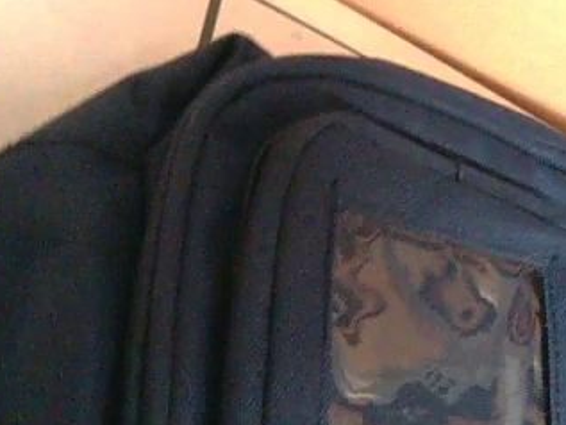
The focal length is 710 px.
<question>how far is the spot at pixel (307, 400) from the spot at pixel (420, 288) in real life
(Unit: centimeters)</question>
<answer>roughly 4.5 cm</answer>
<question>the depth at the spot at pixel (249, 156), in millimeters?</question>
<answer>I'd estimate 156 mm.</answer>
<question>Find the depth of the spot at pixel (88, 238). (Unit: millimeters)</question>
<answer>139 mm from the camera.</answer>
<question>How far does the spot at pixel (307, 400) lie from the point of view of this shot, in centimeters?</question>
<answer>14.1 cm or so.</answer>
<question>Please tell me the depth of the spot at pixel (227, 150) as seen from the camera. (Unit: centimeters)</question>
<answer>Roughly 15.2 cm.</answer>
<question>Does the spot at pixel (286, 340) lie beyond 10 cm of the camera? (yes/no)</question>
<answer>Yes.</answer>
